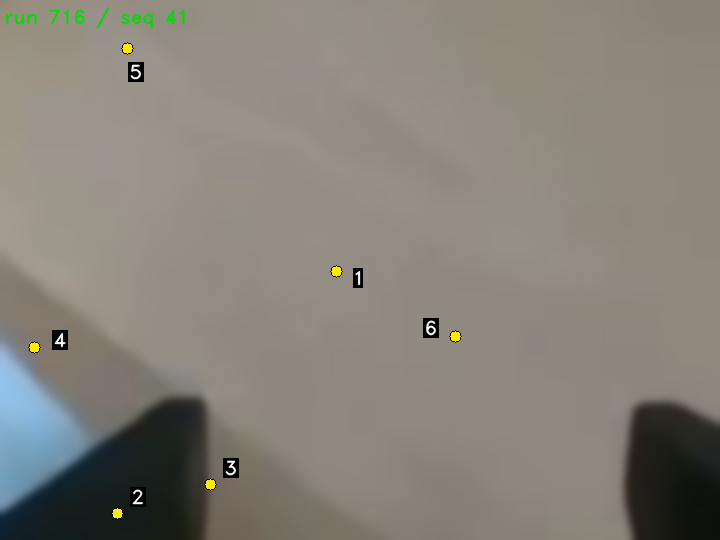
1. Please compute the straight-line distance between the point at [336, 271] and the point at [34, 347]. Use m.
0.039
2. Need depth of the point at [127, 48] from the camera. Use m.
0.155
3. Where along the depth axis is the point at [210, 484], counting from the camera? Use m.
0.143
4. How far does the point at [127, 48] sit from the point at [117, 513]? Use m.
0.087
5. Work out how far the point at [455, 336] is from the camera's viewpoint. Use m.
0.152
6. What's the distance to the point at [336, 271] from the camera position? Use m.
0.152
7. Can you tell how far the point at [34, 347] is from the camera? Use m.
0.144
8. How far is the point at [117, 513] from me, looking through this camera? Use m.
0.083
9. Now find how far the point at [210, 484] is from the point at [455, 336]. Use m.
0.036
